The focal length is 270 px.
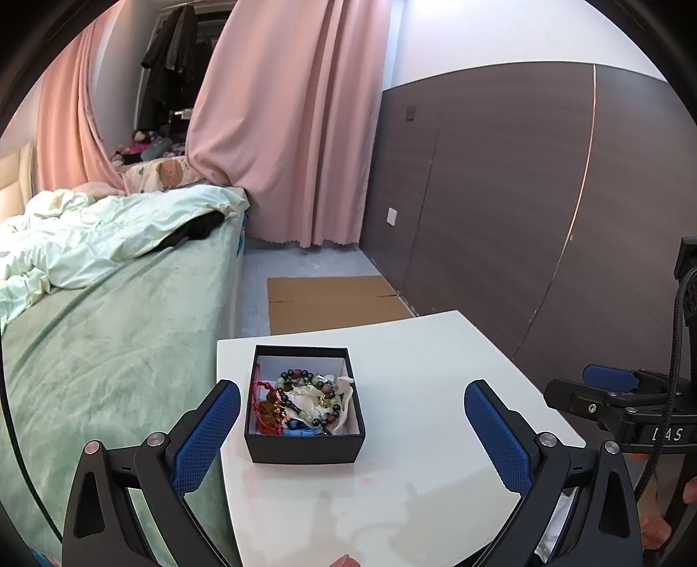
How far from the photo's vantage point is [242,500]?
0.179 m

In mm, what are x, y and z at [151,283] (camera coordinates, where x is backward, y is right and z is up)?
(-449, -418, 41)

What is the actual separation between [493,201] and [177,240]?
3.206 feet

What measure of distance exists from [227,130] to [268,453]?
1564 mm

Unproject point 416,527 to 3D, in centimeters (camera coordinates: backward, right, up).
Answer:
(-17.8, 6.1, -20.6)

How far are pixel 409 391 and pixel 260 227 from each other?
152.5 centimetres

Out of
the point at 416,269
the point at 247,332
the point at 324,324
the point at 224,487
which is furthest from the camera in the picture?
the point at 416,269

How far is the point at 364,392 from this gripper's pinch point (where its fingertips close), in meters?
0.206

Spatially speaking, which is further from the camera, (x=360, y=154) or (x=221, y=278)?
(x=360, y=154)

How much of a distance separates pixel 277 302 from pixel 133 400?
3.332 ft

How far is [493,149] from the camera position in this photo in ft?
2.353

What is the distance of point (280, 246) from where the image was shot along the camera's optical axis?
180.2 cm

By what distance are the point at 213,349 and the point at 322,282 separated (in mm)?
1115

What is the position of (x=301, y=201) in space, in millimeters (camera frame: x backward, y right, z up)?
(-1555, -306, 626)

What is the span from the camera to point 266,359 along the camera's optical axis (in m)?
0.288

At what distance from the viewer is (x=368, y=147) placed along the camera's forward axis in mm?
1502

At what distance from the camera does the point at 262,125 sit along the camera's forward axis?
122.8 centimetres

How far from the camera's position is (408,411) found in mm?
302

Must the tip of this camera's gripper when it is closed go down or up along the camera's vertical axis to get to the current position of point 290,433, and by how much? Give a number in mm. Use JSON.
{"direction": "down", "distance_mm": 89}

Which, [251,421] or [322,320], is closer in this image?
[251,421]

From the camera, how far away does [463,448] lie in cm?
25.8

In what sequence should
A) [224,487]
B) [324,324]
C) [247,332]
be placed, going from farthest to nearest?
[324,324] > [247,332] > [224,487]

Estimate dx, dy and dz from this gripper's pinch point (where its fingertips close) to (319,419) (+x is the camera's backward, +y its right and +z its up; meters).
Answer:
(-0.112, -0.031, -0.077)

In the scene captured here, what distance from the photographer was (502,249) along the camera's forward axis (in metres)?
0.760

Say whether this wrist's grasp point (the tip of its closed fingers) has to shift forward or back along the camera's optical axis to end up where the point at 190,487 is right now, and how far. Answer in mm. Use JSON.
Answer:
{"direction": "back", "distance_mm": 73}

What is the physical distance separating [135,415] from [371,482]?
0.272 metres

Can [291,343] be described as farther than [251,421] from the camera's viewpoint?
Yes
